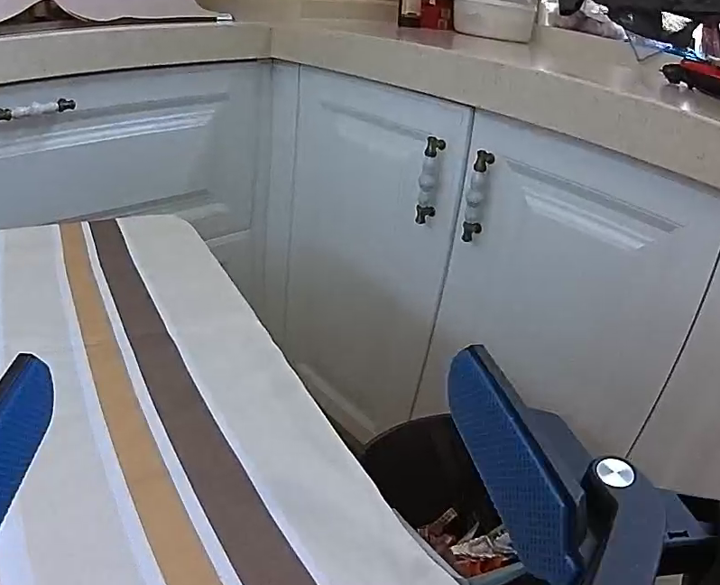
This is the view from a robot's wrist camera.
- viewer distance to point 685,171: 47 centimetres
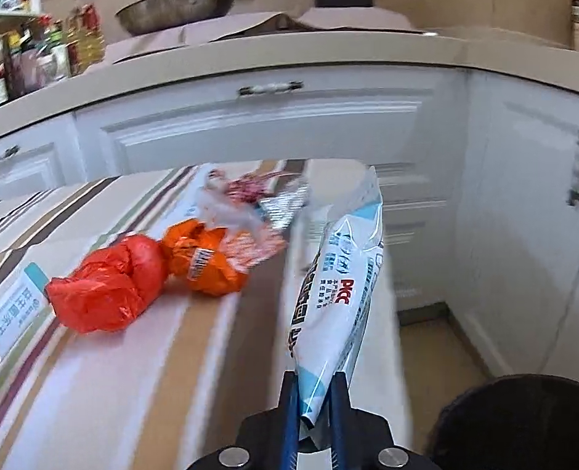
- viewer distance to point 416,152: 78 centimetres
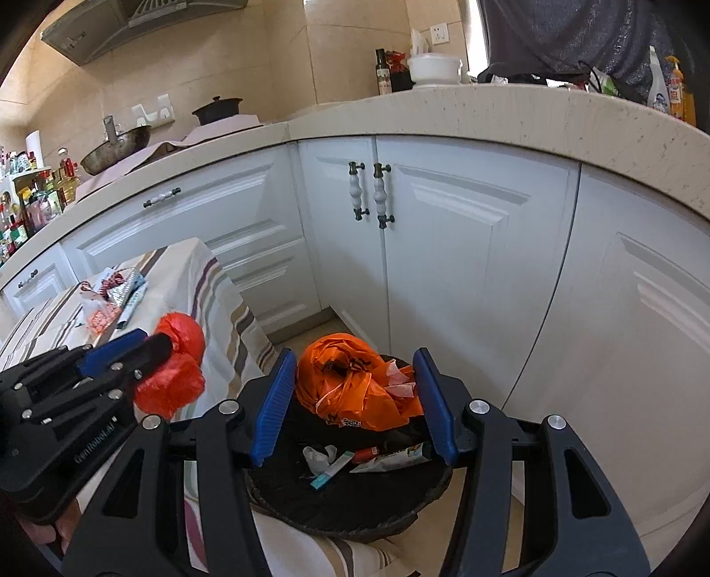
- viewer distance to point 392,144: 39 centimetres
